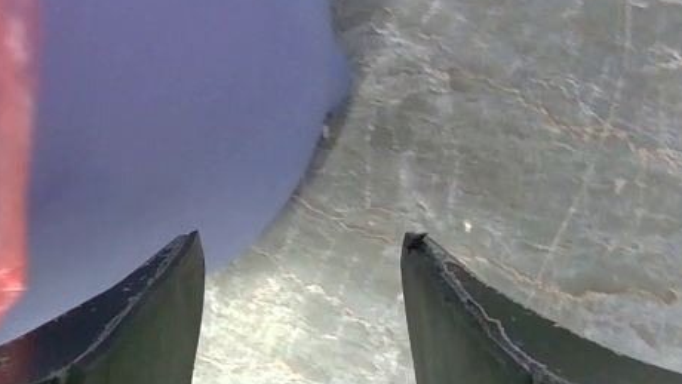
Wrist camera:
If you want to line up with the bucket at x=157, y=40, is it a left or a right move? left
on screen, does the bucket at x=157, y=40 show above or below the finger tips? above
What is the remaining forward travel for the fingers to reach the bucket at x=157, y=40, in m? 0.034 meters
